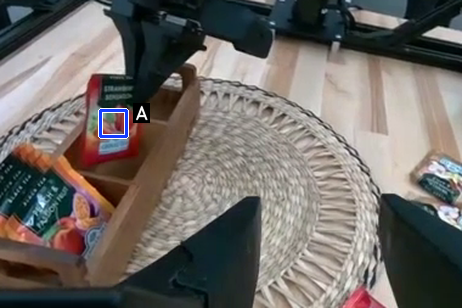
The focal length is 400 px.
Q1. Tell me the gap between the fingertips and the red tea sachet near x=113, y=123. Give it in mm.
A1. 271

